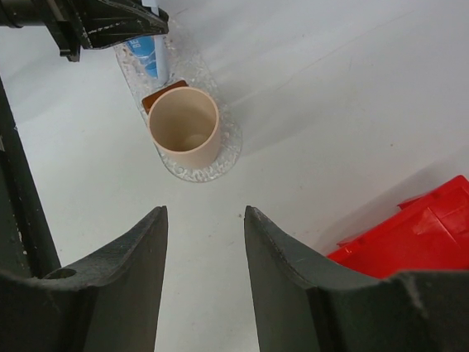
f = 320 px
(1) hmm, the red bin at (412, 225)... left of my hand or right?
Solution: Right
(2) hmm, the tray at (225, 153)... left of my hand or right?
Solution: Right
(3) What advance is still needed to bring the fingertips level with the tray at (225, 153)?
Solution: 0.224 m
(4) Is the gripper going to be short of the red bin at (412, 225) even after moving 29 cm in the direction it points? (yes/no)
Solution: No
